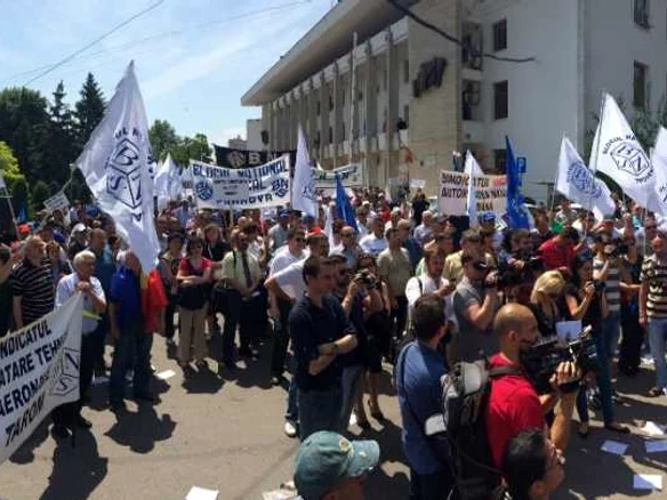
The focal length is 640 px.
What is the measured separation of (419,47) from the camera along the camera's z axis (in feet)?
112

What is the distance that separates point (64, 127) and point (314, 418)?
64688 mm

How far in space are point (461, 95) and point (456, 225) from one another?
71.9ft

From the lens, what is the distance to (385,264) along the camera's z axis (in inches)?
324

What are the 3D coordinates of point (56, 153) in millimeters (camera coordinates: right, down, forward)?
(-25572, -8916, 59250)

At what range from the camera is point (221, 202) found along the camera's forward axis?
11.6 meters

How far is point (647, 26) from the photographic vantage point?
106ft

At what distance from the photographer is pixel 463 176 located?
11.2 meters

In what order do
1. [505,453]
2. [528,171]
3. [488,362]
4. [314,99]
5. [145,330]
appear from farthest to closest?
[314,99] > [528,171] > [145,330] > [488,362] > [505,453]

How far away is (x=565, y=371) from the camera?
3.17 m

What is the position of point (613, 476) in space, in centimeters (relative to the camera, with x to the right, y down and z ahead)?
(238, 192, 538)

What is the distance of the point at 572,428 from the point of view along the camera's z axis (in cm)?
636

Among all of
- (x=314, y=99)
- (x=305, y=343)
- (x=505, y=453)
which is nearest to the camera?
(x=505, y=453)

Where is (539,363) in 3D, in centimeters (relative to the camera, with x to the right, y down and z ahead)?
(106, 58, 325)

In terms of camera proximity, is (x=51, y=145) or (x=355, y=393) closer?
(x=355, y=393)

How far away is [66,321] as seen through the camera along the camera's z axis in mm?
5200

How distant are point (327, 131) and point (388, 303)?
4518cm

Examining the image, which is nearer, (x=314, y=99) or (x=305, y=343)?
(x=305, y=343)

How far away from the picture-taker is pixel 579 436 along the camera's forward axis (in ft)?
20.2

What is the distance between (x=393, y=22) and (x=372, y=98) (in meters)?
5.05

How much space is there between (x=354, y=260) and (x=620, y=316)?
355 cm

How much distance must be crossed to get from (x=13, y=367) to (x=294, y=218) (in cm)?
741

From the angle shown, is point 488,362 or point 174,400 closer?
point 488,362
